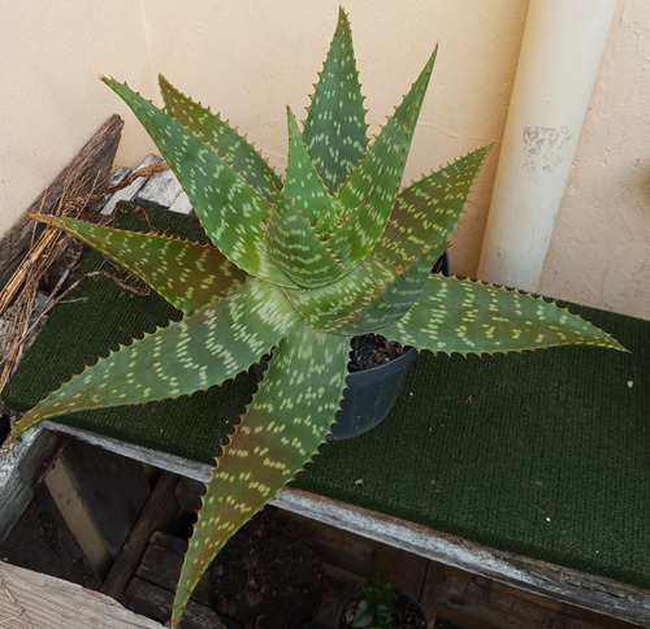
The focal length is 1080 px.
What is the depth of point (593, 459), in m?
1.01
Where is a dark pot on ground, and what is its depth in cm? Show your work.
Pixel: (375, 382)
Edge pixels: (341, 439), (447, 255)
Apparent size = sqrt((447 - 341)^2 + (439 - 255)^2) = 212 px
Actual size: about 18.6 cm
Distance = focal length * actual size / apparent size = 1080 * 18.6 / 212 = 94.8 cm
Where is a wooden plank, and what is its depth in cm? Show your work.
Pixel: (142, 534)
Edge pixels: (109, 595), (174, 476)
Apparent size = sqrt((174 - 109)^2 + (595 - 476)^2) = 136 px
Actual size: about 17.3 cm
Distance = focal length * actual size / apparent size = 1080 * 17.3 / 136 = 137.4 cm
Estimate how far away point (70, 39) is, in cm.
109.6
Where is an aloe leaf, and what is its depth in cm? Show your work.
Pixel: (178, 356)
Edge pixels: (12, 434), (290, 307)
Apparent size = sqrt((290 - 12)^2 + (434 - 307)^2) = 306 px
Actual size: about 24.2 cm
Distance = focal length * actual size / apparent size = 1080 * 24.2 / 306 = 85.4 cm
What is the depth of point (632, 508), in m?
0.98
